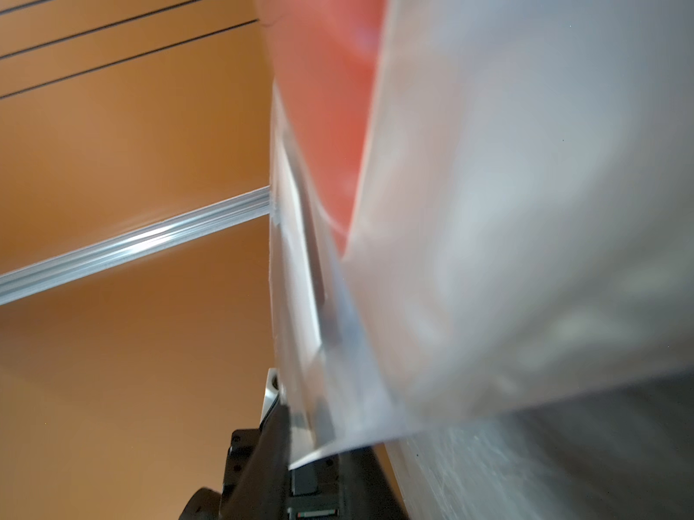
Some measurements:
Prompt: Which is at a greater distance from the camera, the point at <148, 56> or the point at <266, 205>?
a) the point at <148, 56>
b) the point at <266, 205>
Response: b) the point at <266, 205>

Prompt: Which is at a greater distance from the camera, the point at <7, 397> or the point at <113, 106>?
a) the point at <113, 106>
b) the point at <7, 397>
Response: b) the point at <7, 397>

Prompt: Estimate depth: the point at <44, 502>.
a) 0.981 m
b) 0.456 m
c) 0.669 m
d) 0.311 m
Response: b) 0.456 m

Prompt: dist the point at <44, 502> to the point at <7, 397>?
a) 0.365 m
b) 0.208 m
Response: b) 0.208 m

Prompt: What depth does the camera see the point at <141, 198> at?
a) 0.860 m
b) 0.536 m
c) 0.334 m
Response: b) 0.536 m

